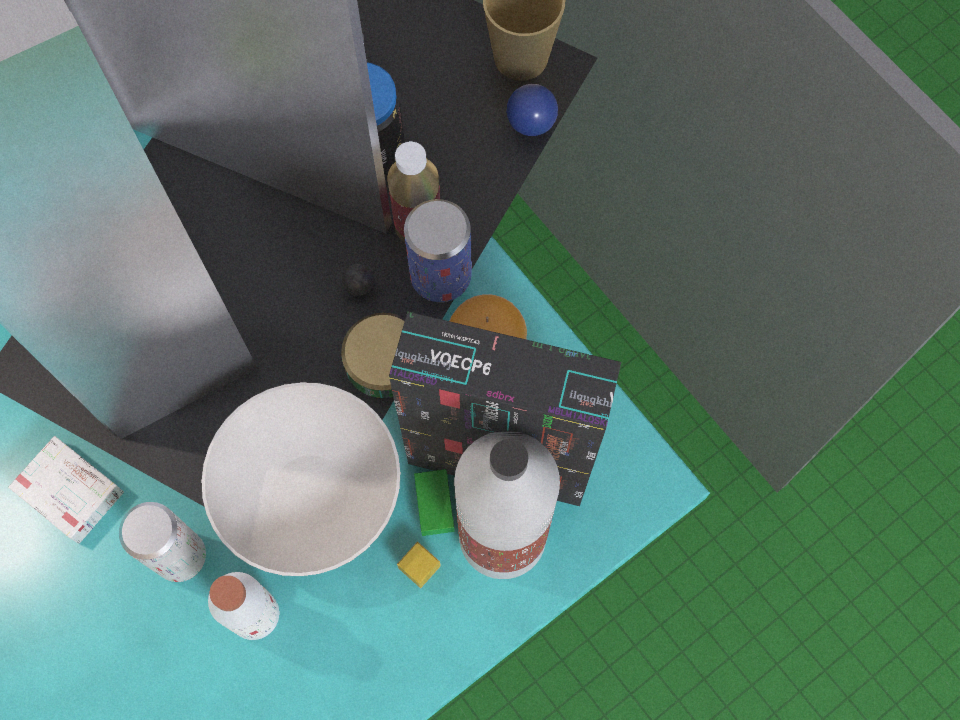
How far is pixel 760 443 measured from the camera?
6.824 feet

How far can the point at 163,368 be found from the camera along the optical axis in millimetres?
1211

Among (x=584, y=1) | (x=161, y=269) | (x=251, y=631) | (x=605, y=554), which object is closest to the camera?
(x=161, y=269)

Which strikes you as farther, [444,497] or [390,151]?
[390,151]

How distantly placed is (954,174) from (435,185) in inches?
19.76

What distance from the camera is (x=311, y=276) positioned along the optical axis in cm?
136.6

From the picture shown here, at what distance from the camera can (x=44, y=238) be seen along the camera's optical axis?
0.914m

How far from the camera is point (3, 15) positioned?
742 millimetres

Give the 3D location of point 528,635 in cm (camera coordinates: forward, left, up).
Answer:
(124.4, -4.8, -27.1)

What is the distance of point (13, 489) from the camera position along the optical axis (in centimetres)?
126.1

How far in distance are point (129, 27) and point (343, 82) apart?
0.776 feet

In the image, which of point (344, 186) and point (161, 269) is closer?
point (161, 269)

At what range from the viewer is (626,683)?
6.746 feet

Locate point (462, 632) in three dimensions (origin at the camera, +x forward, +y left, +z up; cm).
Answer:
(124.4, 1.7, -26.8)

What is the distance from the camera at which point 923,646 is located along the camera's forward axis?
2.075 metres

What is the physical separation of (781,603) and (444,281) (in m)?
1.078

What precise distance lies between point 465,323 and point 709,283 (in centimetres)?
68.1
